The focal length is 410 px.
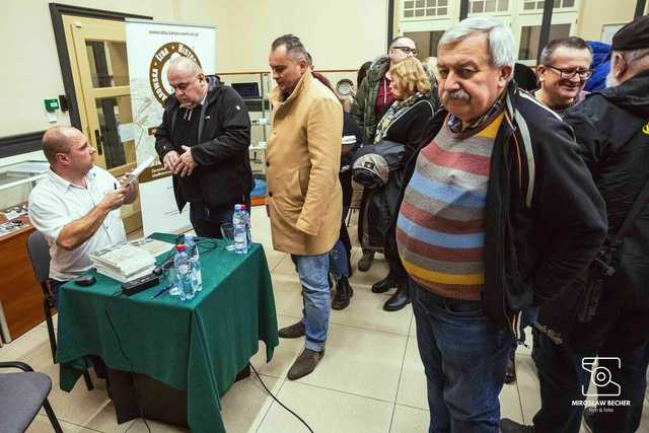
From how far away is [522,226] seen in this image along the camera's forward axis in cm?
109

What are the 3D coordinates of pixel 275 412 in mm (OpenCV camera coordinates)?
(-229, 911, 1909)

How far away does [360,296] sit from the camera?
2902 mm

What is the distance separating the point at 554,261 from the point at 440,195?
34cm

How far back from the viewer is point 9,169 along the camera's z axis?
2.86 meters

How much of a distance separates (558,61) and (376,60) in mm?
1453

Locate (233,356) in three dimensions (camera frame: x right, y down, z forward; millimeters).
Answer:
(-393, 606, 1778)

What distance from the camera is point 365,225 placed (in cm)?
267

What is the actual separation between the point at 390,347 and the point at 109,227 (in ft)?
5.39

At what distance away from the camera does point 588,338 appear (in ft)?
4.40

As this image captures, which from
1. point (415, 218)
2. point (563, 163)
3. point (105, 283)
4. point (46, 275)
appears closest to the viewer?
point (563, 163)

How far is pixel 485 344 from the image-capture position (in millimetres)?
1185

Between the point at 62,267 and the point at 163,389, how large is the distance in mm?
748

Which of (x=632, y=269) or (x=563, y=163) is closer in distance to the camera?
(x=563, y=163)

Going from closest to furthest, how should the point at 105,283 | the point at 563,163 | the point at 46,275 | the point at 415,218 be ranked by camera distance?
the point at 563,163, the point at 415,218, the point at 105,283, the point at 46,275

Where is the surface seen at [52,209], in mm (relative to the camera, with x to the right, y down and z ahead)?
(-1179, -31, 1776)

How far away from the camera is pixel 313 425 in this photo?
1838mm

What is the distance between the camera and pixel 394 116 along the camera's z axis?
231cm

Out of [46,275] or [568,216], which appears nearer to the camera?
[568,216]

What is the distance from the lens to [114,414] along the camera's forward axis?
1.92 metres

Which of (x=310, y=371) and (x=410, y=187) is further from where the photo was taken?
(x=310, y=371)

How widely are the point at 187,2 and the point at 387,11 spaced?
2368 mm

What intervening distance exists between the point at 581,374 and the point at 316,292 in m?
1.14
